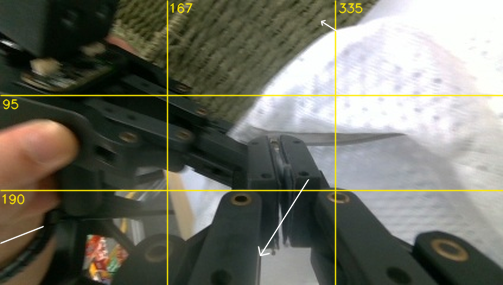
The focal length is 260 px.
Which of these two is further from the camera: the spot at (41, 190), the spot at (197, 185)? the spot at (197, 185)
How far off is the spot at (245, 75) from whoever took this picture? 21.9 cm
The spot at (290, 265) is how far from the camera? 18.5 cm
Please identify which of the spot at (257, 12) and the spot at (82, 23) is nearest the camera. the spot at (82, 23)
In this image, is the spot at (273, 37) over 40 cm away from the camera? no
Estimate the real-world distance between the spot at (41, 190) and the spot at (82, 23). 9.6 cm
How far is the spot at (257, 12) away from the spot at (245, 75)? 4.9 cm
